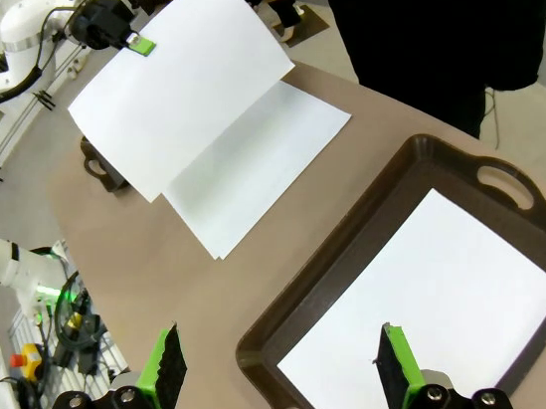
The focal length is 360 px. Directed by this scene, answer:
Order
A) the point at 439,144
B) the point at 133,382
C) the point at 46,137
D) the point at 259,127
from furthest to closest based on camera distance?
the point at 46,137 → the point at 259,127 → the point at 439,144 → the point at 133,382

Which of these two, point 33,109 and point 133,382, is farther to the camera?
point 33,109

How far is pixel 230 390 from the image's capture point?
42.7 centimetres

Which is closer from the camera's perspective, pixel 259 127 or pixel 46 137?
pixel 259 127

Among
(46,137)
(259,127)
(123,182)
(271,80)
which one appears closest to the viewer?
(271,80)

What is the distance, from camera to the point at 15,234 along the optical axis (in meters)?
2.721

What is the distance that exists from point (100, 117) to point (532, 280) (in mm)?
597

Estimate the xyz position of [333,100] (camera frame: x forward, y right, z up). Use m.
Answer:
(0.570, 0.099, 0.172)

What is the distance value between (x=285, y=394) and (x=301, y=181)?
0.969 ft

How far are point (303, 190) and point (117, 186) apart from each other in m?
0.387

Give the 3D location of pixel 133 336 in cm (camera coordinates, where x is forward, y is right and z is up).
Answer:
(53.0, -22.9, -21.4)

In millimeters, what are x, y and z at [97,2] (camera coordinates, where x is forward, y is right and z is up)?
(459, -276, 324)

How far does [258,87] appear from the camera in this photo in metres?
0.510

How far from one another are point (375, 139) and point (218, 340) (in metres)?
0.362

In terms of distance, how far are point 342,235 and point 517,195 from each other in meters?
0.233

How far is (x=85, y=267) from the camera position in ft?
2.160

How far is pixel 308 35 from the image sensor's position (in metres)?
2.059

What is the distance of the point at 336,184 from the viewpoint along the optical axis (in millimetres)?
499

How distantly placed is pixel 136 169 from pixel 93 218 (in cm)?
30.7

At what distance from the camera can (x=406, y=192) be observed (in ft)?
1.459

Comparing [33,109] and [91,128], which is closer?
[91,128]

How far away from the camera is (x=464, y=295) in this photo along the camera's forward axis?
0.358 meters

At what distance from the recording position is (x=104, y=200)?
719 mm
